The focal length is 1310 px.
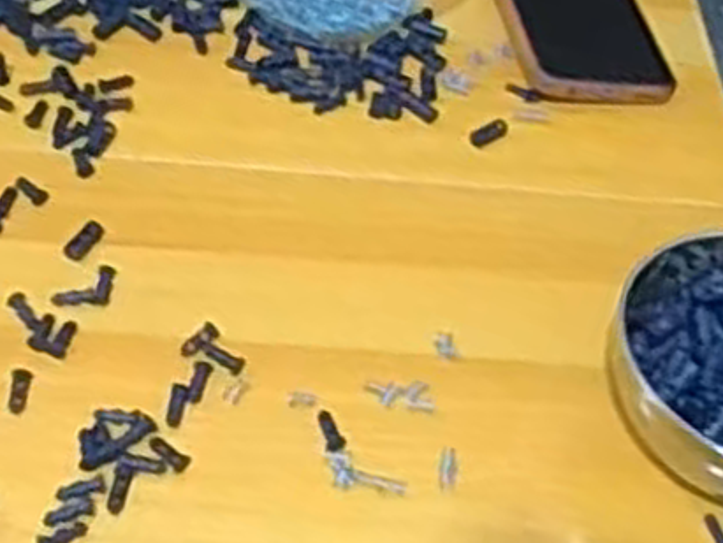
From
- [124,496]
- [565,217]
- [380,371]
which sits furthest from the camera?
[565,217]

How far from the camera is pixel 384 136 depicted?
0.607 metres

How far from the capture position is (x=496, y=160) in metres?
0.603

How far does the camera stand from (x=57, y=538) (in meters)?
0.446

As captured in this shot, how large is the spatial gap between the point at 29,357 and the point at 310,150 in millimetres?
169

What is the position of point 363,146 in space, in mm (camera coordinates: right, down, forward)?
(1, -58, 602)

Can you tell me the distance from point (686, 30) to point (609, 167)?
123 millimetres

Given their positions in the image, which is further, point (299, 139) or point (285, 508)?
point (299, 139)

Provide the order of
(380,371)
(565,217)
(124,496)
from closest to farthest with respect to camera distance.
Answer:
(124,496), (380,371), (565,217)

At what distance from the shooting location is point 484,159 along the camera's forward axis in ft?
1.979

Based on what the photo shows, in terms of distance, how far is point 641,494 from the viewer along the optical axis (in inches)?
19.13

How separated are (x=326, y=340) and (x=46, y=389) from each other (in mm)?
109

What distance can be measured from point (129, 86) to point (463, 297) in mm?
192

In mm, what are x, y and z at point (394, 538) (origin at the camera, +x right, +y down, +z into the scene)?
(12, 93, 463)

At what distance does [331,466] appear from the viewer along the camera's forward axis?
47.8 cm

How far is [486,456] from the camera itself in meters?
0.489

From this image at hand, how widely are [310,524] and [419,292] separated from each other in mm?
117

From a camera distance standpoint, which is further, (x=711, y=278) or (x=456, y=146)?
(x=456, y=146)

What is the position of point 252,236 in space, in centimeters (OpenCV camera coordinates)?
(-4.6, -1.5, 55.0)

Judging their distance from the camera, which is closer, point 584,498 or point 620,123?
point 584,498

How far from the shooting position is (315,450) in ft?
1.581

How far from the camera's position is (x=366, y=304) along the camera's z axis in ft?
1.744

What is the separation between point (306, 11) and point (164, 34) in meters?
0.072
